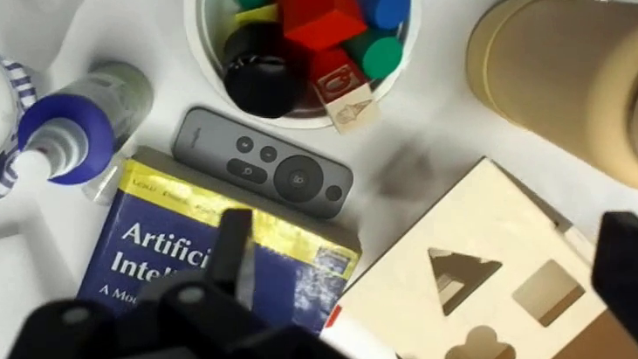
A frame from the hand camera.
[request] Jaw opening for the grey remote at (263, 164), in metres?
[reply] 0.046 m.
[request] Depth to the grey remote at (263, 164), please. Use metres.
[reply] 0.497 m.
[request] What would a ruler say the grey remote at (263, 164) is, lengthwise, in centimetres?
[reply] 14.0 cm.
